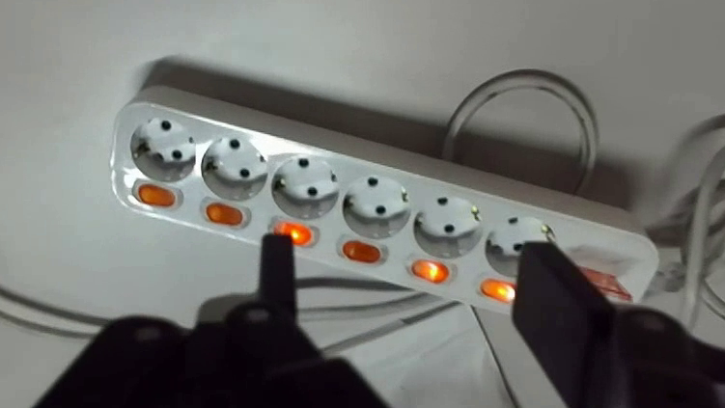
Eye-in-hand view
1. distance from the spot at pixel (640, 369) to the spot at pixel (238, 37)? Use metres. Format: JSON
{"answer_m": 0.343}
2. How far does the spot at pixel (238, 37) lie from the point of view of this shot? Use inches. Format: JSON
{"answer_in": 16.1}
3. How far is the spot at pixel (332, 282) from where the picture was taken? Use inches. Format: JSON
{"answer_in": 19.0}
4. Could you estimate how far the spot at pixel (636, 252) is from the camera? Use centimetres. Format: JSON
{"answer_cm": 40.9}
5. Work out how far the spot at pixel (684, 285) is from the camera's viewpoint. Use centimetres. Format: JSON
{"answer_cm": 41.3}
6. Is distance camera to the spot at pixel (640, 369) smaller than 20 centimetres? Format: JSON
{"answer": true}
